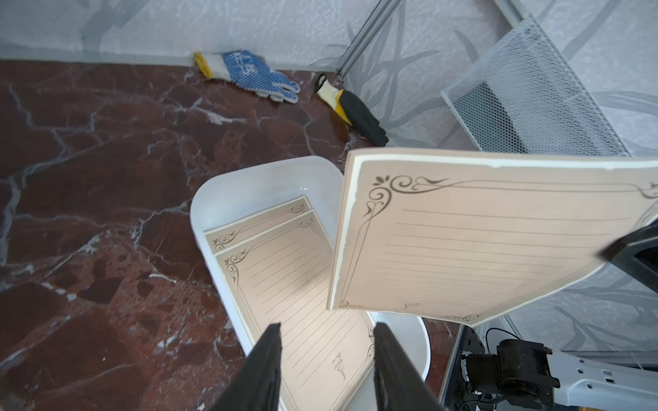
(1) How much distance separates the camera from the spot at (164, 331)?
Solution: approx. 9.5 inches
(2) What is the distance between the spot at (151, 127) and the spot at (216, 219), measured point to point?
Solution: approx. 6.0 inches
(3) Along the viewing direction, how far away is the spot at (269, 347)?
Solution: approx. 3.1 inches
(4) If you measured from the camera, would the spot at (468, 182) or the spot at (465, 77) be closer?
Solution: the spot at (468, 182)
(5) Quick one: the spot at (151, 127) or the spot at (179, 378), which is farther out from the camera?
Solution: the spot at (151, 127)
(6) What's the camera's distance to the spot at (216, 219)?
Solution: approx. 12.1 inches
